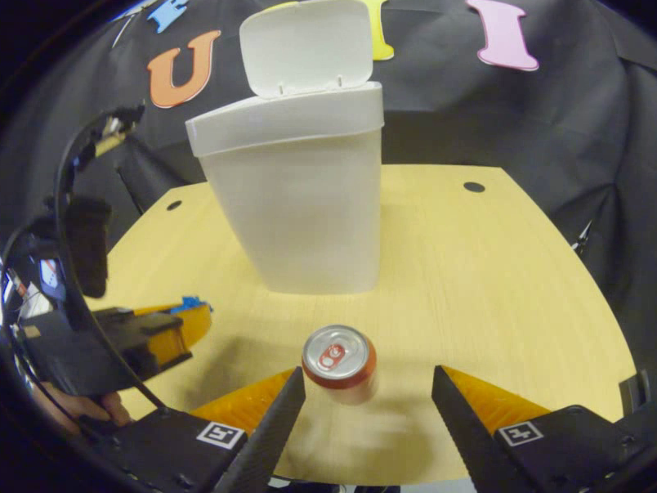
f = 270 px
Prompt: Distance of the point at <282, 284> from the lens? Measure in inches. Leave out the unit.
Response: 14.9

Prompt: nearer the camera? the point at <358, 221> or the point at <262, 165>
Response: point at <262, 165>

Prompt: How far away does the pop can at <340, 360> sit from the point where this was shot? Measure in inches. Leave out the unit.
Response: 7.4

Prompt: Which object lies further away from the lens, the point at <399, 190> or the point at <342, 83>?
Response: point at <399, 190>

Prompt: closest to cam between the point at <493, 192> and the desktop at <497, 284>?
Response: desktop at <497, 284>

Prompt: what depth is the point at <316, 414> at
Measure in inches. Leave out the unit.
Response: 9.4

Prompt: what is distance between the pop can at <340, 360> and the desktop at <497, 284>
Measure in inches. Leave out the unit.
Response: 11.3

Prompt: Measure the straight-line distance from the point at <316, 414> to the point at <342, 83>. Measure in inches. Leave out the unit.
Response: 19.4

